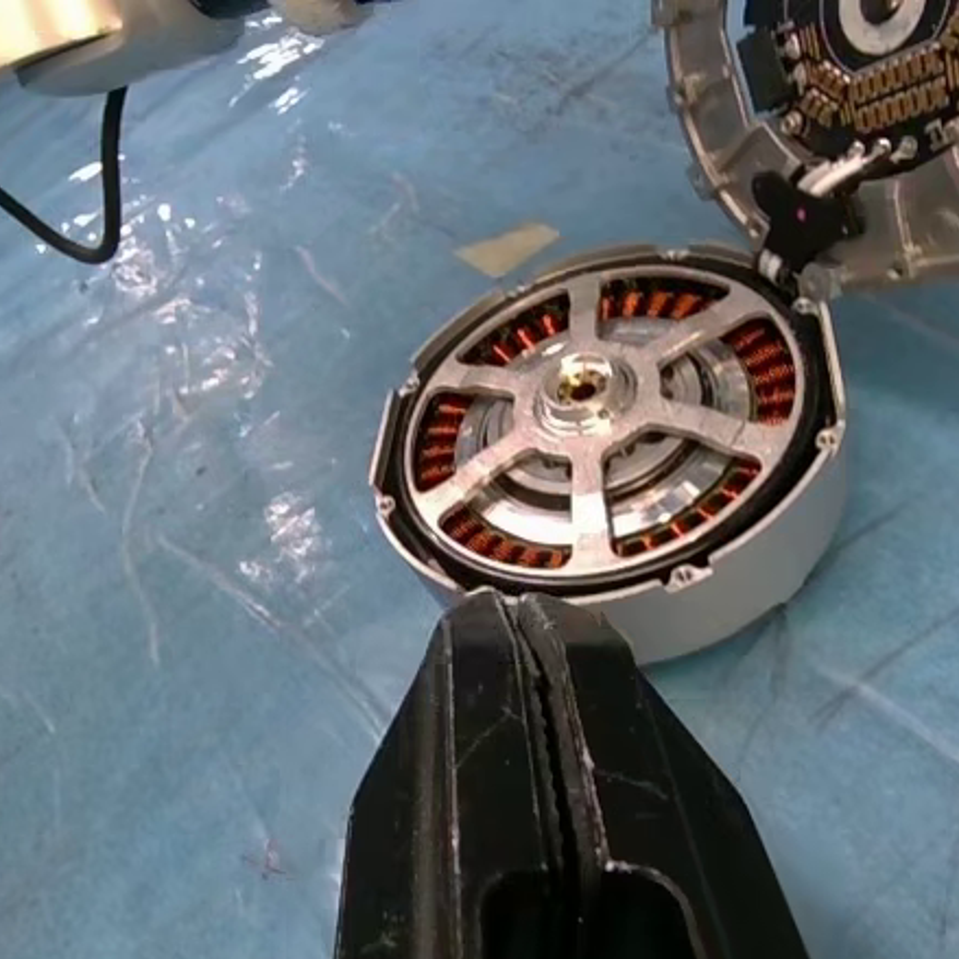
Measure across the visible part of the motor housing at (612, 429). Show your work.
Physical span ≈ 9.3 cm
Edges: (415, 358), (842, 512)
Apparent span = sqrt((842 - 415)^2 + (512 - 358)^2) = 454 px
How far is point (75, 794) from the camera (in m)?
0.214
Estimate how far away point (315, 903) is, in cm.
17.0
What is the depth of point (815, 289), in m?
0.159
